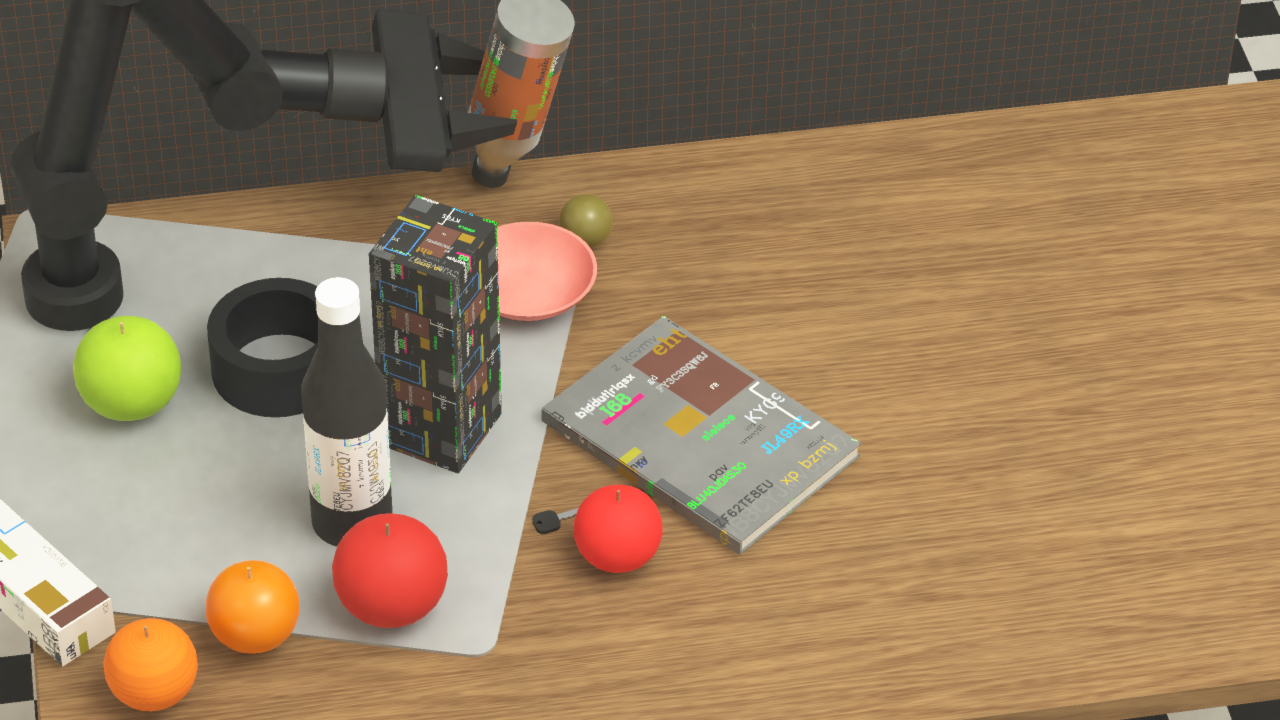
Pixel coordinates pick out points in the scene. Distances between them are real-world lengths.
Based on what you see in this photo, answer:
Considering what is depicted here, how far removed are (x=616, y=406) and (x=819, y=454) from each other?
160 millimetres

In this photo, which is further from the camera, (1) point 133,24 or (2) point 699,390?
(1) point 133,24

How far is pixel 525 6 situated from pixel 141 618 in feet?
1.88

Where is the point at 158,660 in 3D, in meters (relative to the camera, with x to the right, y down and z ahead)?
(-0.334, 0.208, 2.522)

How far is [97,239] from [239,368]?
0.774ft

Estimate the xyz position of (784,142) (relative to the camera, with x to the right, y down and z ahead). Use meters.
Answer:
(0.119, -0.179, 2.997)

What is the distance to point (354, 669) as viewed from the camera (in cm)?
259.0

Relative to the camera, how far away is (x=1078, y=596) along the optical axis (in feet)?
8.68

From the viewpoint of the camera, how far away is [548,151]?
3.34m

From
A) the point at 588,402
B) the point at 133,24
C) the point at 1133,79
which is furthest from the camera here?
the point at 1133,79

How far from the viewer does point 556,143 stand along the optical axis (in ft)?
10.95

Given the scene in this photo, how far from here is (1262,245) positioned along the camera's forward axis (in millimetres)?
2915

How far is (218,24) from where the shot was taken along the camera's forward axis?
2.75 metres

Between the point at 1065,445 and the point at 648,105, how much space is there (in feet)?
2.35

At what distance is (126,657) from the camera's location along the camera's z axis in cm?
252.4

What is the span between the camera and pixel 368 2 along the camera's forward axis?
10.448ft
